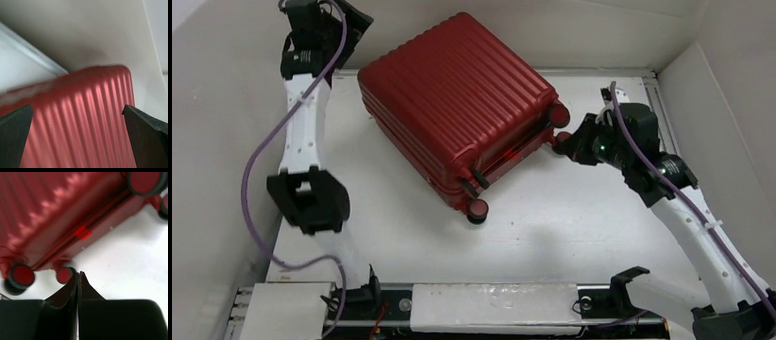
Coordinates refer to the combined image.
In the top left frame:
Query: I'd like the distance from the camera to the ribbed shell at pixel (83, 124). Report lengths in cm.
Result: 31.9 centimeters.
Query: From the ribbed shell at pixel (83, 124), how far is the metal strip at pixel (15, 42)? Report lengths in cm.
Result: 32.7 centimeters.
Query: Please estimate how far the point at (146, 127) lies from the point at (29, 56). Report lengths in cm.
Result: 46.5 centimeters.
